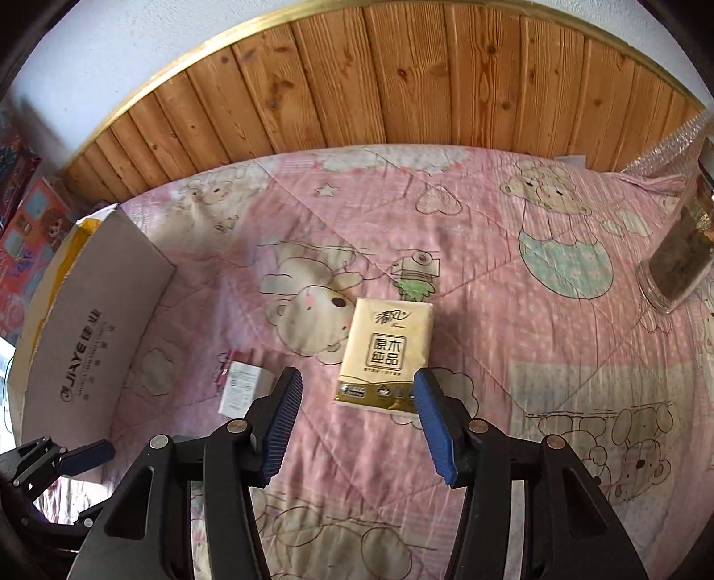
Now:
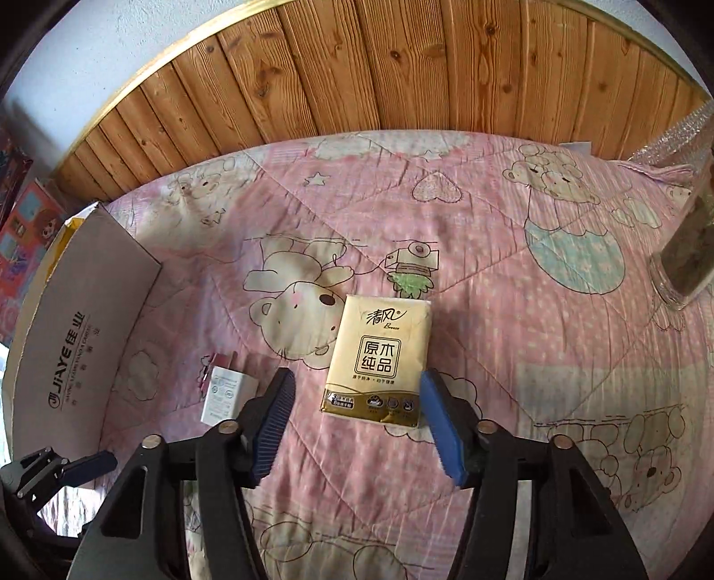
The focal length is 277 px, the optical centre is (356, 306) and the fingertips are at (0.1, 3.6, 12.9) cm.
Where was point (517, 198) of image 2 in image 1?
[513, 211]
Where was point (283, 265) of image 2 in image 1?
[296, 270]
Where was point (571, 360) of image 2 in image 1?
[560, 359]
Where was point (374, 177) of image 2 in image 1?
[380, 190]
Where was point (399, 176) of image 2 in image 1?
[403, 190]
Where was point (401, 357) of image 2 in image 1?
[407, 352]
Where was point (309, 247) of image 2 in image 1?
[320, 254]
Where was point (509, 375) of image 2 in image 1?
[502, 371]
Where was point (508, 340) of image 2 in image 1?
[502, 340]
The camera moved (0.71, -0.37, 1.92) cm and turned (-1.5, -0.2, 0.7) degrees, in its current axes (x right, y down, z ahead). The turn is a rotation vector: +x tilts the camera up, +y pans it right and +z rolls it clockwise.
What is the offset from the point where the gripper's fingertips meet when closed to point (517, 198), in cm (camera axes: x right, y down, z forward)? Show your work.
Same point in image 1: (513, 211)
Lens distortion: too large to triangulate
Estimated depth ≈ 19.8 cm
Right of the camera ≈ 14.1 cm
Down from the camera ≈ -9.5 cm
From the fingertips = (right, down, depth) − fingertips = (14.1, -9.5, 19.8) − (0.1, 3.6, 12.9) = (14.0, -13.1, 6.9) cm
Between the fingers? no
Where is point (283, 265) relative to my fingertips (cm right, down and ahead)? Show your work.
Same point in image 1: (296, 270)
Lens distortion: too large to triangulate
Estimated depth ≈ 20.9 cm
Right of the camera ≈ -5.7 cm
Down from the camera ≈ -3.3 cm
From the fingertips = (right, down, depth) − fingertips = (-5.7, -3.3, 20.9) − (0.1, 3.6, 12.9) = (-5.8, -6.9, 8.0) cm
Between the fingers? no
